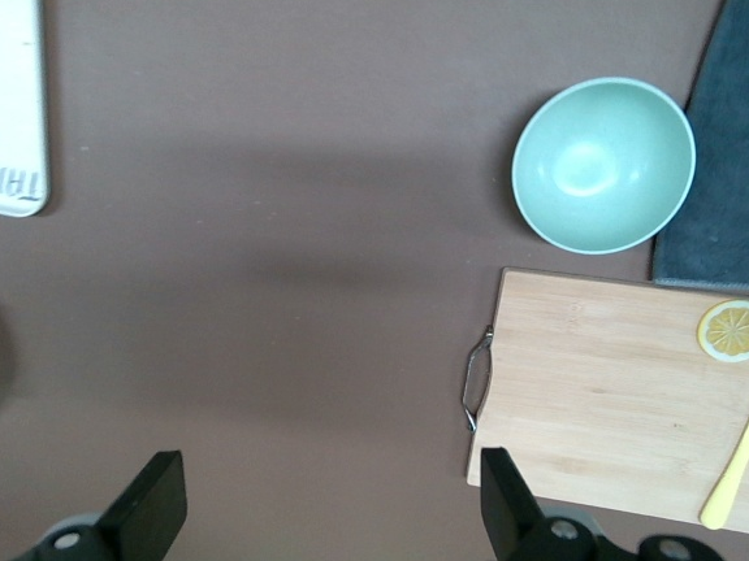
Fingertips to the cutting board at (614,414), what's the distance?
A) 21.3 centimetres B) 41.0 centimetres C) 11.1 centimetres
Answer: B
